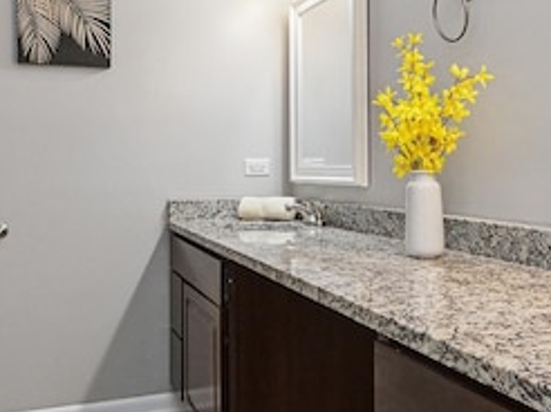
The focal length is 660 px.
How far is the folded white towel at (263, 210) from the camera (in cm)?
273.6
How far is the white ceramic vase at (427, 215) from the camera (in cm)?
169.9
